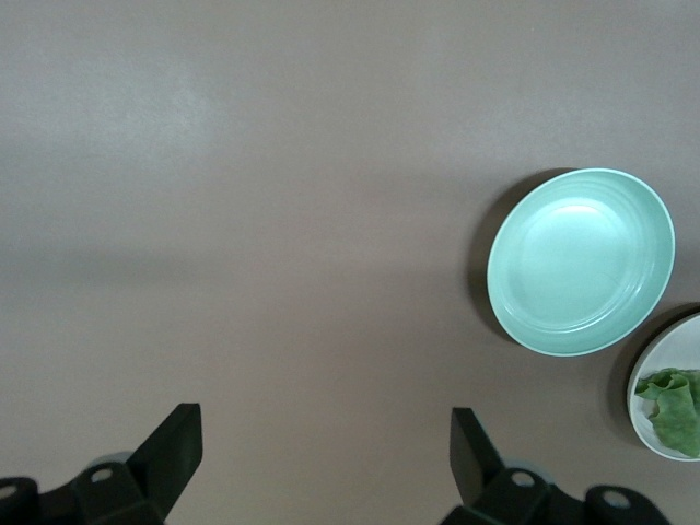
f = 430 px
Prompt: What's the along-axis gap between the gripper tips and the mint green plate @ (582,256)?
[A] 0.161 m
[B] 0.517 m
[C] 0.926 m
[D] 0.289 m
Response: [D] 0.289 m

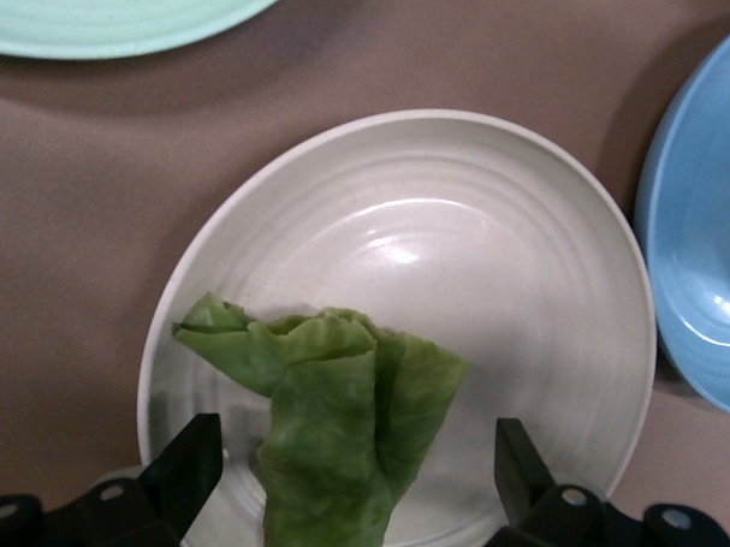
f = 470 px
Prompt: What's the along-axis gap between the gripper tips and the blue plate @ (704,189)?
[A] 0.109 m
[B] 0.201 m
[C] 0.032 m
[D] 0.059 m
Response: [D] 0.059 m

